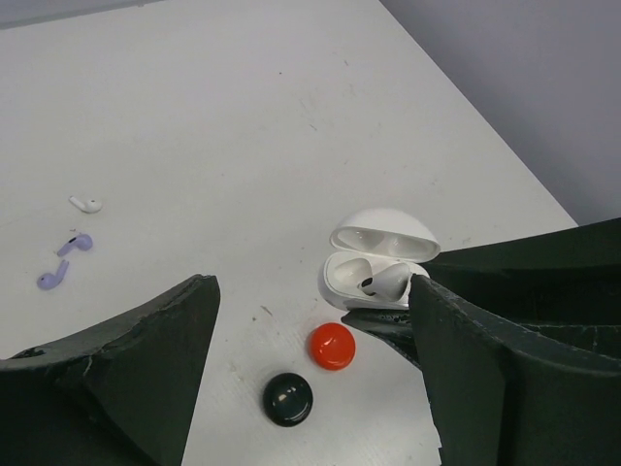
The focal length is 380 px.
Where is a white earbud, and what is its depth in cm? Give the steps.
Position in the image: (389, 283)
Edges: (370, 296), (410, 274)
Size in pixels = sqrt((410 - 370)**2 + (296 - 274)**2) = 46 px
Actual size ~ 1.9 cm
Distance from the camera = focal length * actual size / size in pixels = 380 * 1.9 / 46 = 15.7 cm
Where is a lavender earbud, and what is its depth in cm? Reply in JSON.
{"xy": [49, 281], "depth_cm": 35.7}
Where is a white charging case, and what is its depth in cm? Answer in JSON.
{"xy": [375, 238], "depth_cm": 15.9}
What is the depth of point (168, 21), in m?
0.538
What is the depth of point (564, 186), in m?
0.611
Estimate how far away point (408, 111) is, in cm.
59.1
